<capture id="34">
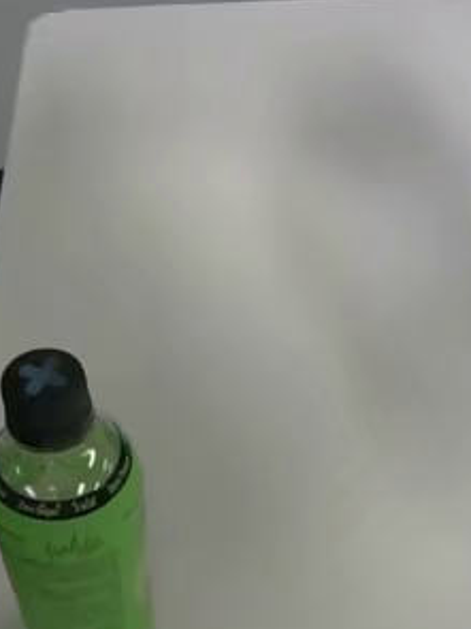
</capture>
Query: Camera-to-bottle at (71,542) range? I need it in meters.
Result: about 0.299 m
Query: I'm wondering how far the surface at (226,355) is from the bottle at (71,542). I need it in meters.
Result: about 0.301 m
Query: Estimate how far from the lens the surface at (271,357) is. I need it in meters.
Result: about 0.591 m
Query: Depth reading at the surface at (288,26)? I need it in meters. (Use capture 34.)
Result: about 0.974 m
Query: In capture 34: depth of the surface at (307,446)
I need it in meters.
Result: about 0.531 m
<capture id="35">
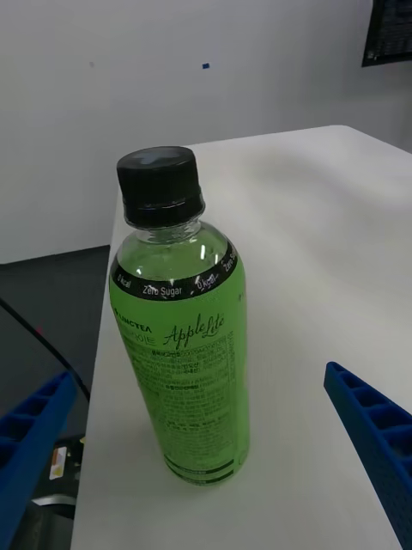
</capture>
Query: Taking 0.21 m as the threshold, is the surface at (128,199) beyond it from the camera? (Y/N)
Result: N
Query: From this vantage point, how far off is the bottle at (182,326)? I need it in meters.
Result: about 0.132 m
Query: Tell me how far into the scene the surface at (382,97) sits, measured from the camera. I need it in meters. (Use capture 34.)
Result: about 0.864 m
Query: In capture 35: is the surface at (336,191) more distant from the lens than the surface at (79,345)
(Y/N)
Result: N
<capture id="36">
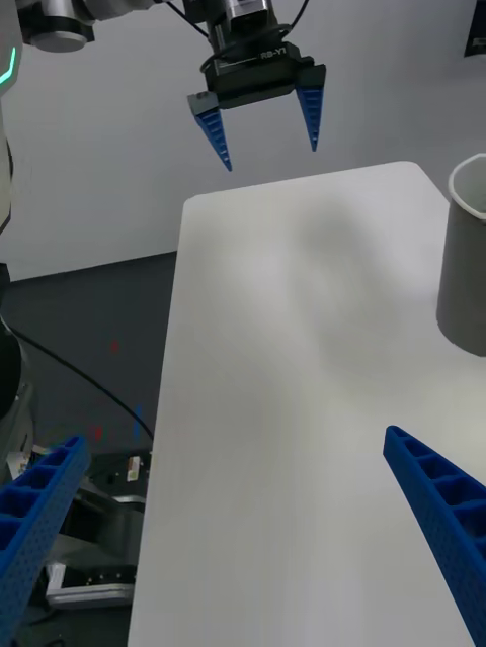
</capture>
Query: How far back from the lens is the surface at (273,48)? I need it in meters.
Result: about 0.467 m
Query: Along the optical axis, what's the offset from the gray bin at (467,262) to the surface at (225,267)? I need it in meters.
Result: about 0.320 m
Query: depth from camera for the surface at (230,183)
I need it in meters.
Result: about 1.883 m
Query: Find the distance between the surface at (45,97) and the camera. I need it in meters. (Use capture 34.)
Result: about 0.840 m
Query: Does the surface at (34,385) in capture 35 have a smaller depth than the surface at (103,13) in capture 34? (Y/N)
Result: N
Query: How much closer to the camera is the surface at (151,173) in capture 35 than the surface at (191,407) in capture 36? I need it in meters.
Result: 0.470 m
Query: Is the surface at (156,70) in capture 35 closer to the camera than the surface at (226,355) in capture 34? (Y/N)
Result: N
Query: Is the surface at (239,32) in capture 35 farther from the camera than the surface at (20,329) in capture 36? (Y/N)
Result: N
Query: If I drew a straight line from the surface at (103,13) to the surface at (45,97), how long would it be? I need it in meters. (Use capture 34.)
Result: about 0.193 m
